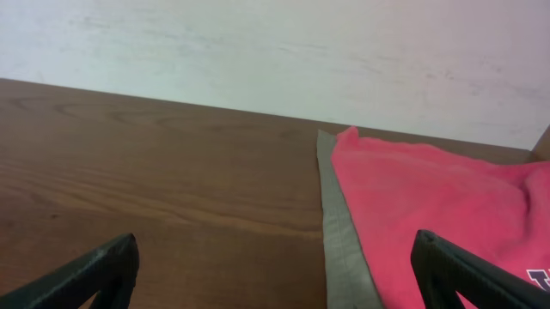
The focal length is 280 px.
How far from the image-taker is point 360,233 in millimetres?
304

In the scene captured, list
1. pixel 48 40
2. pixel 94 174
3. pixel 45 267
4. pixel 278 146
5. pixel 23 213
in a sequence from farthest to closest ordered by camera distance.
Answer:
pixel 48 40, pixel 278 146, pixel 94 174, pixel 23 213, pixel 45 267

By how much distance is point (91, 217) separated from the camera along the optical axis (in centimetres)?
31.4

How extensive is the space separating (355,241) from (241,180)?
7.12 inches

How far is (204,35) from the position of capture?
1.826 ft

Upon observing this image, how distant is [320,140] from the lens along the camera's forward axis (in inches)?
20.95

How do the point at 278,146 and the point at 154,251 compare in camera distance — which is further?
the point at 278,146

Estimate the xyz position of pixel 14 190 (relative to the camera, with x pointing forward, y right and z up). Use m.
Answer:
(0.337, -0.315, -0.045)

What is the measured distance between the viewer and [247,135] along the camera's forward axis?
0.530 meters

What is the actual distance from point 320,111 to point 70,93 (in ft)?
1.795

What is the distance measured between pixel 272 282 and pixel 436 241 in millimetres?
219

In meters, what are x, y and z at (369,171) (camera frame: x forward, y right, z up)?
(0.414, 0.144, -0.027)

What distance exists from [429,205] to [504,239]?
8.0cm

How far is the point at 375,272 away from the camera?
0.260 meters

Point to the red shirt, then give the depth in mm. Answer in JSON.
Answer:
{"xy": [430, 197], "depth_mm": 359}

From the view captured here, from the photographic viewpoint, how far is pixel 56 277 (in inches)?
2.54

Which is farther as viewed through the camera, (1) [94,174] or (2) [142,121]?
(2) [142,121]

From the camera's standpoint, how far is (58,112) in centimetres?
52.1
